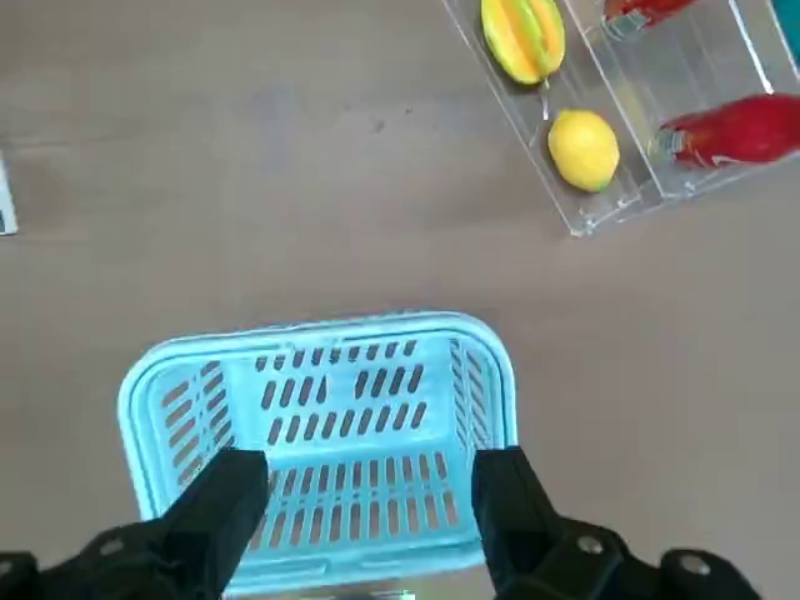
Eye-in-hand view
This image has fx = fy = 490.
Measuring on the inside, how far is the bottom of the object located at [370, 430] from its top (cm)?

18 centimeters.

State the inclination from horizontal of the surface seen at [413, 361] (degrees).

1 deg.

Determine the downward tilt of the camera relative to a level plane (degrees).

79 deg.

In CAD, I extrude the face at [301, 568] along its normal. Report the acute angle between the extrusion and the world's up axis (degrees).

71 deg.

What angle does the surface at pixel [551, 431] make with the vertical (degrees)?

90 deg.

